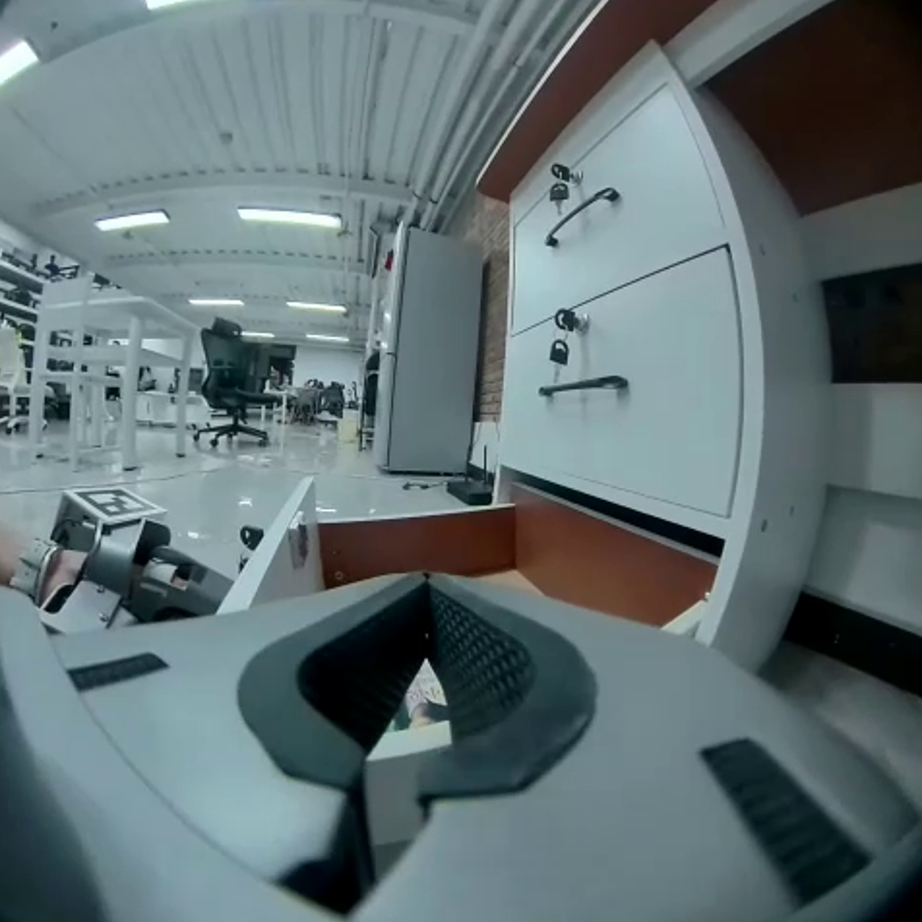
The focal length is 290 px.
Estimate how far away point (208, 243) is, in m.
3.415
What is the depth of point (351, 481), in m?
1.419
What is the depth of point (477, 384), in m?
1.859
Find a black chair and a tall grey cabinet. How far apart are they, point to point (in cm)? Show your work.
Black chair: pixel (227, 363), depth ≈ 235.3 cm
Tall grey cabinet: pixel (432, 343), depth ≈ 167.6 cm
Offset in the image plane ≈ 189.2 cm
Depth offset = 235.3 - 167.6 = 67.7 cm
Total distance = sqrt(offset in the image plane^2 + depth offset^2) = sqrt(189.2^2 + 67.7^2) = 200.9 cm
